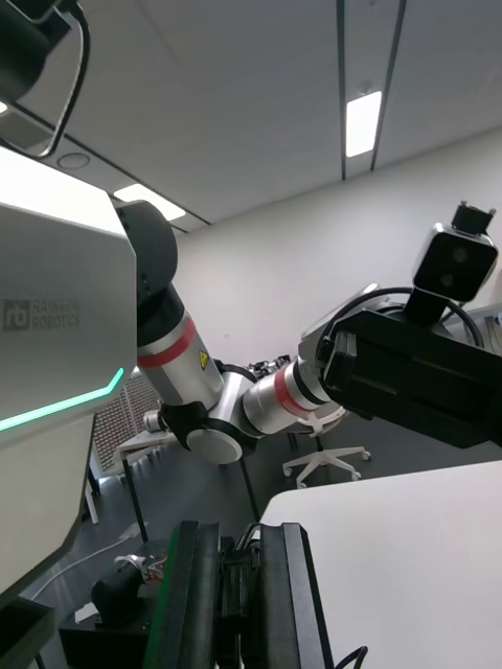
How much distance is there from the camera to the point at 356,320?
0.266 meters

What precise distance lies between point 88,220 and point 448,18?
137.47 inches

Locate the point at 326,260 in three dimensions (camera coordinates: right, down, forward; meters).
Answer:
(1.053, -0.968, 5.313)

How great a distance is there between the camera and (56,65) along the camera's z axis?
7.871ft

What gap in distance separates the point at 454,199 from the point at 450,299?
210.23 inches

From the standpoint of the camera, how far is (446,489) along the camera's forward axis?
944mm

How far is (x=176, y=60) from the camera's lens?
100.76 inches

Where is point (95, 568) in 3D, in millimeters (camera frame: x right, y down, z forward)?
(-932, 1452, 2538)

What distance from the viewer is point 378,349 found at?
26.6 cm

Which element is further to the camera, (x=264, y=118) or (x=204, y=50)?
(x=264, y=118)

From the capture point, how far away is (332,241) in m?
5.298

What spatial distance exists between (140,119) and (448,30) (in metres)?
2.273

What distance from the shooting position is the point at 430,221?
4.909 meters

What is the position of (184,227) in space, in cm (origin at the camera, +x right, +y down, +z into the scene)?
(-85.9, -153.7, 582.8)

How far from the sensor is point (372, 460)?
3132 millimetres

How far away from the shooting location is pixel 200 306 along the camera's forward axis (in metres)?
5.930

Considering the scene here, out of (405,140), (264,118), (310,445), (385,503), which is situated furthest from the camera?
(405,140)

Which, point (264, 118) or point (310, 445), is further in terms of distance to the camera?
point (310, 445)

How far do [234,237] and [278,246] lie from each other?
0.656 m

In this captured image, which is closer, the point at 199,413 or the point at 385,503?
the point at 199,413

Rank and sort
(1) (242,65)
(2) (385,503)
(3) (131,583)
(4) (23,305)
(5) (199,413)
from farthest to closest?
1. (1) (242,65)
2. (3) (131,583)
3. (2) (385,503)
4. (5) (199,413)
5. (4) (23,305)

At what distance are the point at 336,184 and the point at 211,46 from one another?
10.210 ft

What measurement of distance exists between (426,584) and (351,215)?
507.0 cm
